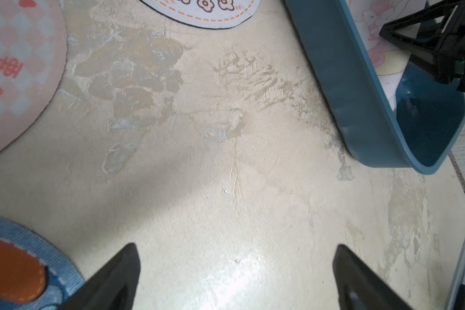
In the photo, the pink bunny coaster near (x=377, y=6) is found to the right of the gripper.
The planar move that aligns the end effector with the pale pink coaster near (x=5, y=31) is 6 inches to the left and 3 inches up.
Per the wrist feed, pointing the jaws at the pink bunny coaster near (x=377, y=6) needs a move up.
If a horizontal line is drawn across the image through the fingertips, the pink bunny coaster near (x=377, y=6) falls above it.
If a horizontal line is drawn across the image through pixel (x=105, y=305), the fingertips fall above it.
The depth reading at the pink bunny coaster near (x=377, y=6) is 12 inches.
